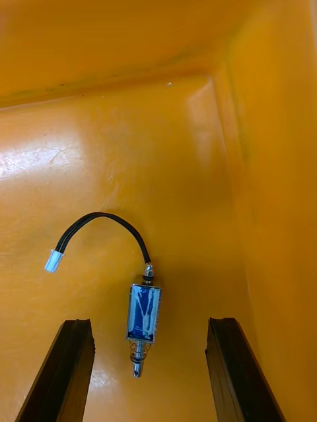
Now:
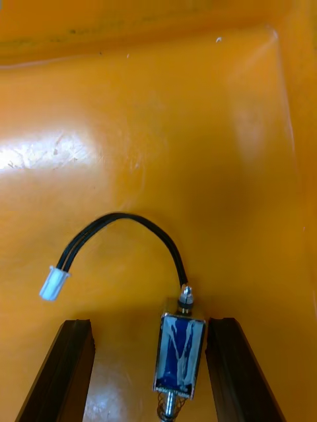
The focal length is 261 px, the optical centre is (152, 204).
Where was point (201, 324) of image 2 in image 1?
[158, 290]
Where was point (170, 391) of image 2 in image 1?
[138, 341]
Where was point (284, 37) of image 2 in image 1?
[216, 82]
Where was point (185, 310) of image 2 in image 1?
[148, 282]
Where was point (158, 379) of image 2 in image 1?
[129, 332]
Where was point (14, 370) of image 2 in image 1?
[22, 332]
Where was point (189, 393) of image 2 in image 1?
[151, 340]
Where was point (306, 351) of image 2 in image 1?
[242, 312]
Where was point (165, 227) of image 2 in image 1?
[133, 222]
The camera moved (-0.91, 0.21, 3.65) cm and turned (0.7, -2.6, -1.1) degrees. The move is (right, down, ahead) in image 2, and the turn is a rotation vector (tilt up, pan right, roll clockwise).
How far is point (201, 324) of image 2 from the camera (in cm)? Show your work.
Match in image 1: (158, 290)
Lens distortion: small
Without the rotation = (158, 290) rotated by (-0.7, 2.6, 1.1) degrees = (168, 294)
Shift in x = 168 − 201 = -33 px
Pixels from centre = 168 − 152 = 16 px
Depth = (focal length × move right − pixels from centre × move ahead) / shift = (261 × (-0.91) − 16 × 3.65) / (-33) = (-237.51 − 58.4) / (-33) = -295.91 / (-33) = 9.0 cm
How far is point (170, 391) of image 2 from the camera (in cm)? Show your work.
Match in image 1: (138, 341)
Lens distortion: too large to triangulate
Estimated depth ≈ 9.3 cm
